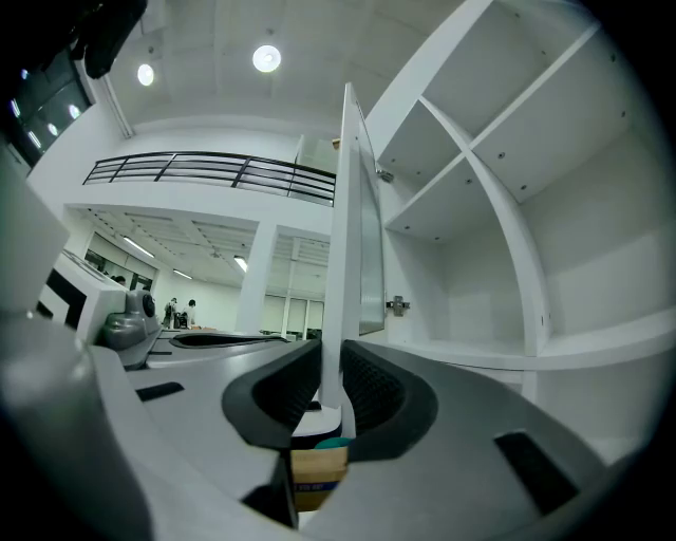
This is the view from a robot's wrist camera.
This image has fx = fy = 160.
Tell me which of the spot at pixel (447,257) and the spot at pixel (213,255) is more distant from the lens.
Answer:
the spot at pixel (213,255)
Measured from the camera, is the spot at pixel (237,276) farther than the spot at pixel (258,125)?
Answer:
yes
Camera-to-spot at pixel (207,297) range?
Answer:
14.4 feet
please estimate depth for the spot at pixel (249,264)
Answer:
5.3 feet
How far from the camera would you say the spot at pixel (394,211) is?
Answer:
1.6 feet
